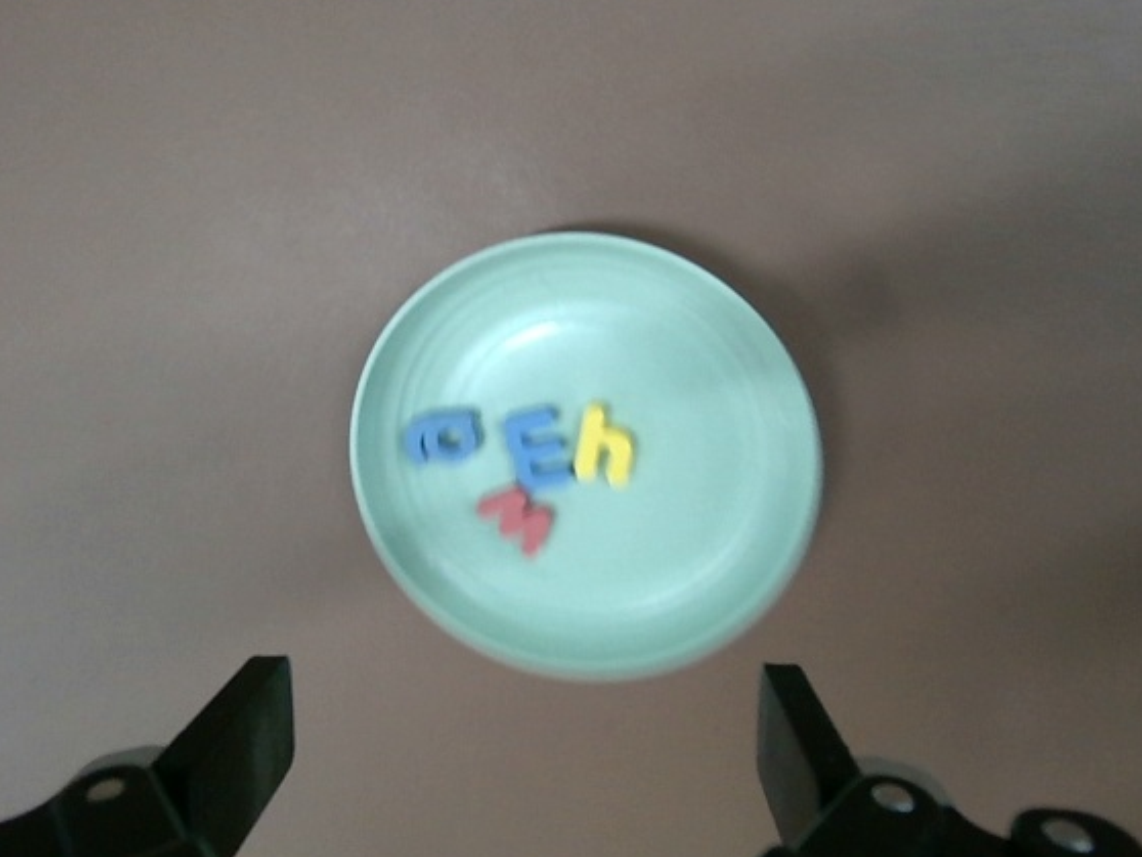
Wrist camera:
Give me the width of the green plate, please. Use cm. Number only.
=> 20.8
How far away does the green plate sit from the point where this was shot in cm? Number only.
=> 34.8
